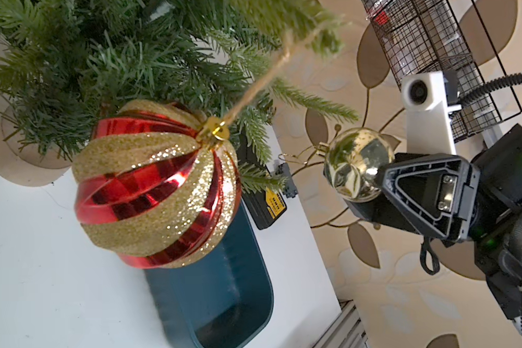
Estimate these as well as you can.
Teleop here, how wide is the shiny gold ball at (360, 150) so I can set the jaws? Answer: About 0.046 metres.
